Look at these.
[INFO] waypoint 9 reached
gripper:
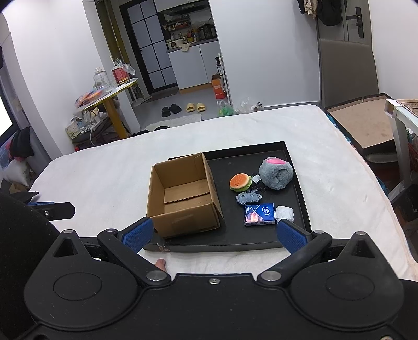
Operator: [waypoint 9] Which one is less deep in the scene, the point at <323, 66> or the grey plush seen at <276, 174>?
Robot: the grey plush seen at <276, 174>
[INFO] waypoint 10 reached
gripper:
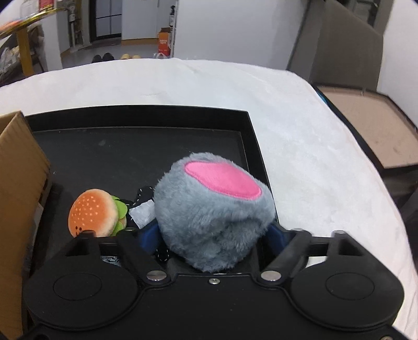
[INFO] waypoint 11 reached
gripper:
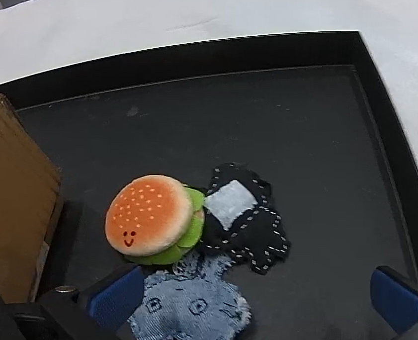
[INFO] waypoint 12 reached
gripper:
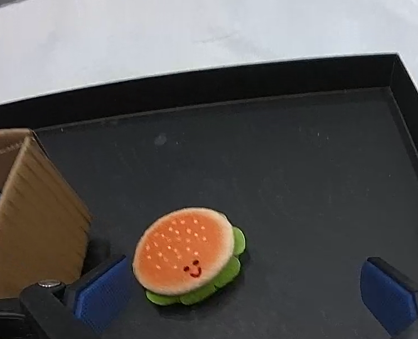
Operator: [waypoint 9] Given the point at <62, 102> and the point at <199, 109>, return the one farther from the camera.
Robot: the point at <199, 109>
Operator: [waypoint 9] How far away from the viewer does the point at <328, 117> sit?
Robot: about 719 mm
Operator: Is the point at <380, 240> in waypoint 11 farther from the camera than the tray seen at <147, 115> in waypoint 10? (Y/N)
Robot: N
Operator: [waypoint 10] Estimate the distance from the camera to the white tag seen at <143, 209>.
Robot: about 153 mm
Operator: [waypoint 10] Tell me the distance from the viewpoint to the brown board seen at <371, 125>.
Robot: about 403 mm
